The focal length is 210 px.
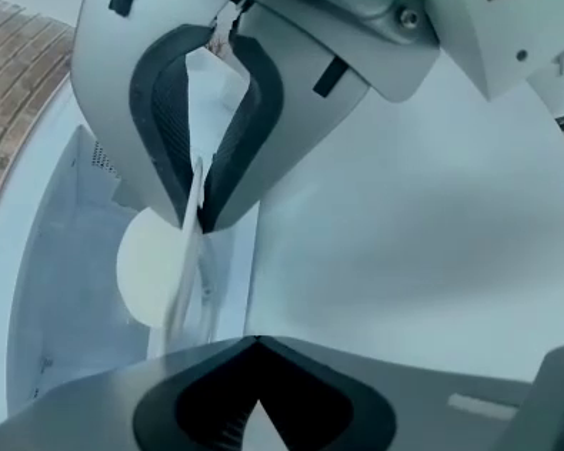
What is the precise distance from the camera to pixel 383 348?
5.54 inches

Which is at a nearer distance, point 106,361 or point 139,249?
point 139,249

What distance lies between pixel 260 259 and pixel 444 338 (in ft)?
0.63

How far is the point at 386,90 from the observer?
3.20 inches

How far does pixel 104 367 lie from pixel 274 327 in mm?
317

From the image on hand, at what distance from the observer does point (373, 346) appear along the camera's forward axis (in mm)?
146

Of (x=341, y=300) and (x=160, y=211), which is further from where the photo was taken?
(x=341, y=300)

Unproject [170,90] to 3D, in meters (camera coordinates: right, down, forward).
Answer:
(-0.053, -0.067, 0.088)

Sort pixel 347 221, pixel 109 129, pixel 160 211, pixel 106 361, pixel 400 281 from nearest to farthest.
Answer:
pixel 109 129
pixel 160 211
pixel 400 281
pixel 347 221
pixel 106 361

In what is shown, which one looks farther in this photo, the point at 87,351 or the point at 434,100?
the point at 87,351

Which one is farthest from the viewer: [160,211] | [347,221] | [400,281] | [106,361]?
[106,361]

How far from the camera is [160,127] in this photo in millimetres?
80

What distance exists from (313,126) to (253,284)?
19.4 centimetres

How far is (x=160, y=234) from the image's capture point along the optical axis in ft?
0.36

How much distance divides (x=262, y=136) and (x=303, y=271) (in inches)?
5.88

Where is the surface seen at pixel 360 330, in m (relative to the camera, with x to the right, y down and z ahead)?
(0.064, 0.083, 0.157)

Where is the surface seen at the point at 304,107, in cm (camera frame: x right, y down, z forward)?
(1.0, -5.0, 8.5)

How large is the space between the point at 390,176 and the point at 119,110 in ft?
0.67

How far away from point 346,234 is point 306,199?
0.07m

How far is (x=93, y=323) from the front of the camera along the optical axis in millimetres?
265

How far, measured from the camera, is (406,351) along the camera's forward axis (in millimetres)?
130

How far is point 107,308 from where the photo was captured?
0.29 metres

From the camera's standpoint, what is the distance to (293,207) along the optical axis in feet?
0.81
